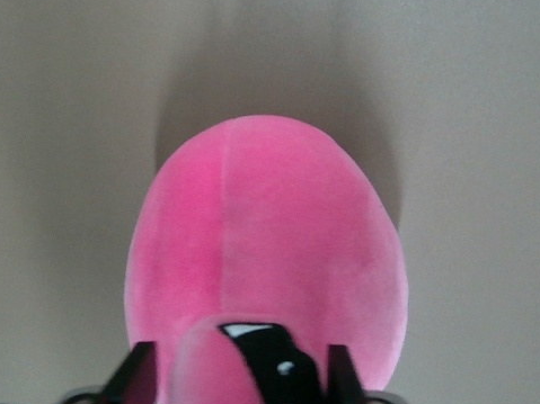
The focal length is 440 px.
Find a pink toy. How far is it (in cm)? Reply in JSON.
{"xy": [266, 254], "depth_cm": 15.3}
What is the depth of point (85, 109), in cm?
26.2
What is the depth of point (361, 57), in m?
0.224
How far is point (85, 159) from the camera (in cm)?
27.7
